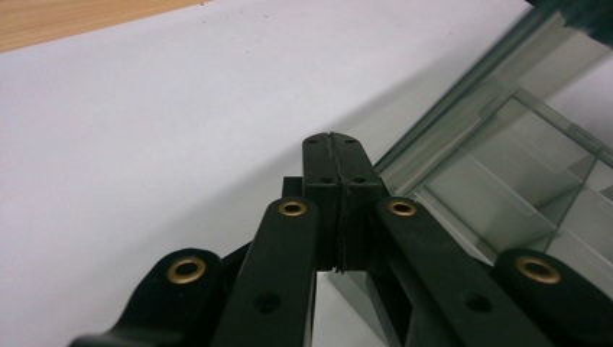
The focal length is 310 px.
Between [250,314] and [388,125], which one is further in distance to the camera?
[388,125]

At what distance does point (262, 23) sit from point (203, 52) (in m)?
0.067

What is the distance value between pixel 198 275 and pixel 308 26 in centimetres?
27.8

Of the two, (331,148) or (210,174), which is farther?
(210,174)

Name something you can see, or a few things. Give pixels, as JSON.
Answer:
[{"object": "lid", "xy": [464, 94]}]

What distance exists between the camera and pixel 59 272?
5.56 inches

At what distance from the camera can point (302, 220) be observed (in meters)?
0.074

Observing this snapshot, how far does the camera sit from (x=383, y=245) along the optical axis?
0.238 ft

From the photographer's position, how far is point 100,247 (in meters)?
0.151

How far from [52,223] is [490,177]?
23.0 centimetres

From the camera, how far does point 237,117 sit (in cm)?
21.2

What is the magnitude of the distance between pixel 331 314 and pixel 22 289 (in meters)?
0.138

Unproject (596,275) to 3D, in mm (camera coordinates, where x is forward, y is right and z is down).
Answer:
(155, 144, 51)

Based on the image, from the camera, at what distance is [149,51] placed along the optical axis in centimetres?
23.1

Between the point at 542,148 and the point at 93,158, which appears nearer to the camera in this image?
the point at 93,158

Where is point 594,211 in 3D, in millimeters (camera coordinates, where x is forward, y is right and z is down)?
(187, 173, 23)

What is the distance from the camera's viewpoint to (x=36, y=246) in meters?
0.145

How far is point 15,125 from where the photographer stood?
0.579 ft
